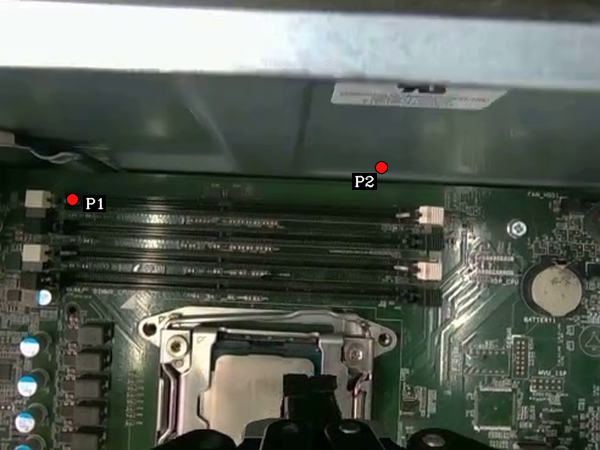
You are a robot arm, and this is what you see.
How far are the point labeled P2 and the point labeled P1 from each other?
4.7 inches.
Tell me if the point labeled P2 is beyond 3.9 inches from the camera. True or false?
True.
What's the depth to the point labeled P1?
7.4 inches.
